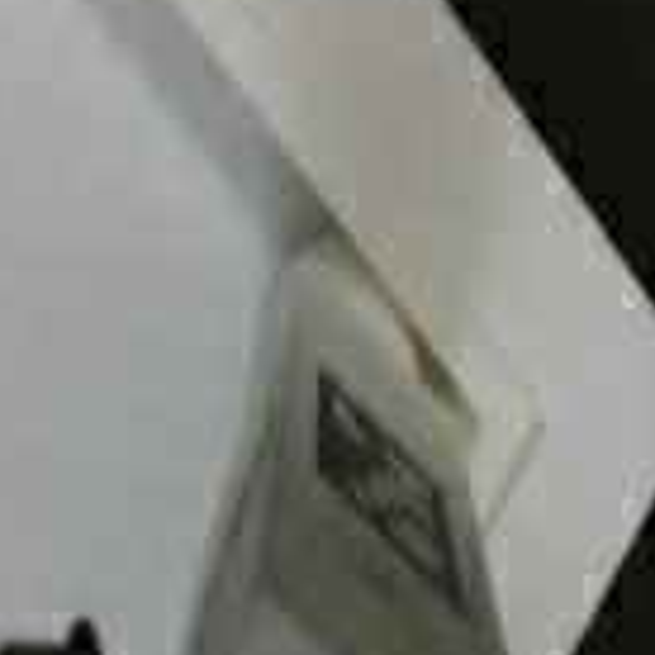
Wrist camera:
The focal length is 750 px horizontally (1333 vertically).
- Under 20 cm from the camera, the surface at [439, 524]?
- yes
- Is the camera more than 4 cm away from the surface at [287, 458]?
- yes
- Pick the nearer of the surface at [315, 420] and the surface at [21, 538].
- the surface at [315, 420]
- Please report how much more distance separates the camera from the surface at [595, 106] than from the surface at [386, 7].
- roughly 3.0 cm
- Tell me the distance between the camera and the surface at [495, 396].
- roughly 12.7 cm
